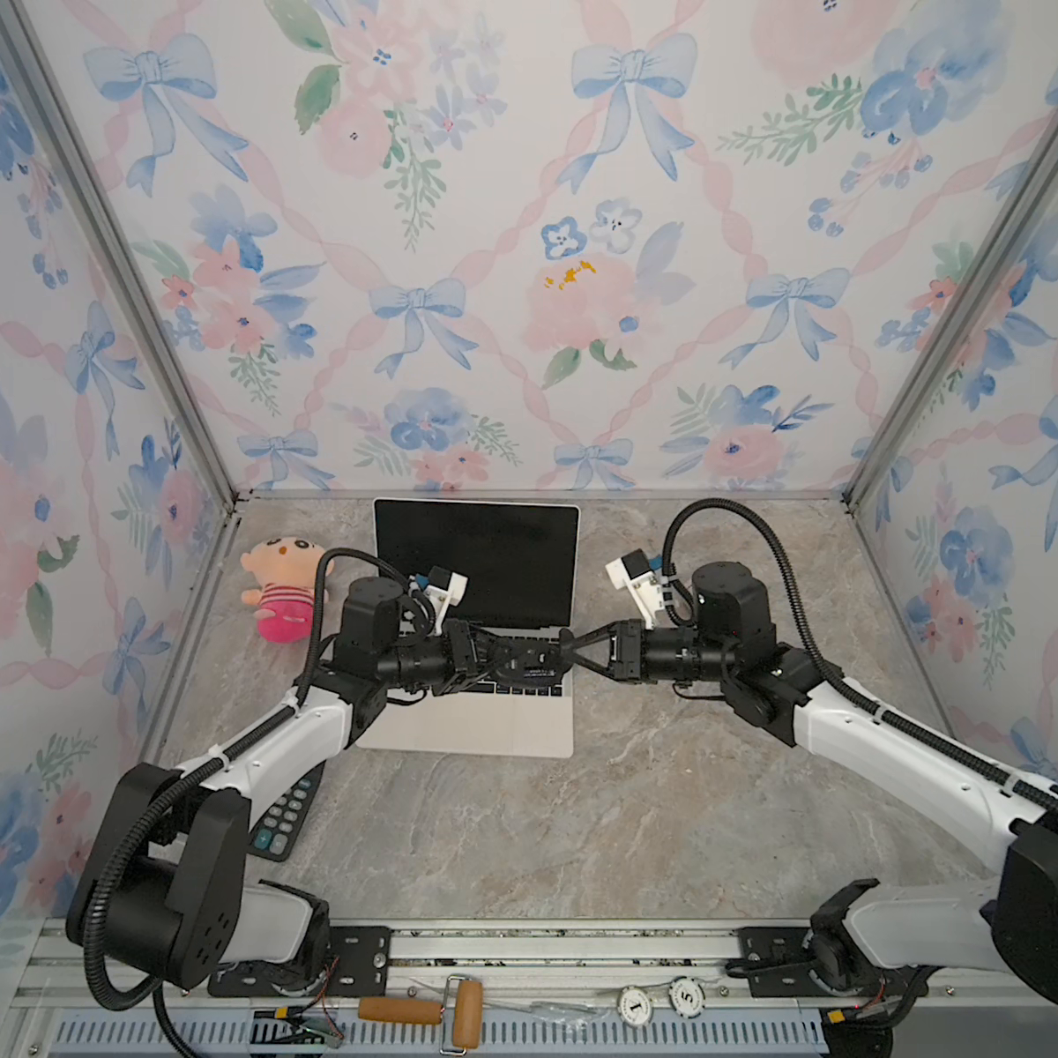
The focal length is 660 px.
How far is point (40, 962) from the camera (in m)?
0.766
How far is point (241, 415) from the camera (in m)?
1.120
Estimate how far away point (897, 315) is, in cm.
99.2
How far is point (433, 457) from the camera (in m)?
1.200
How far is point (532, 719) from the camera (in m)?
0.946
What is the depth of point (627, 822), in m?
0.860
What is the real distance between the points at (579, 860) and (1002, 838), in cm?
49.3
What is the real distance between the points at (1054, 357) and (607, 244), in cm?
58.3
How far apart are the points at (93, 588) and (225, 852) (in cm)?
60.6
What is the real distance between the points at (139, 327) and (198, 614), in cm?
44.9
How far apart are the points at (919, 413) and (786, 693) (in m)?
0.747
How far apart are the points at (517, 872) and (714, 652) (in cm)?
38.4
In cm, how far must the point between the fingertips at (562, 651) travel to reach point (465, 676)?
11.5
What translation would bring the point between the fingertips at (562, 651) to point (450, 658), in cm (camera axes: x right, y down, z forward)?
-12.7, 0.5, -2.2
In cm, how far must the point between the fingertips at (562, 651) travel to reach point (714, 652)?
17.2
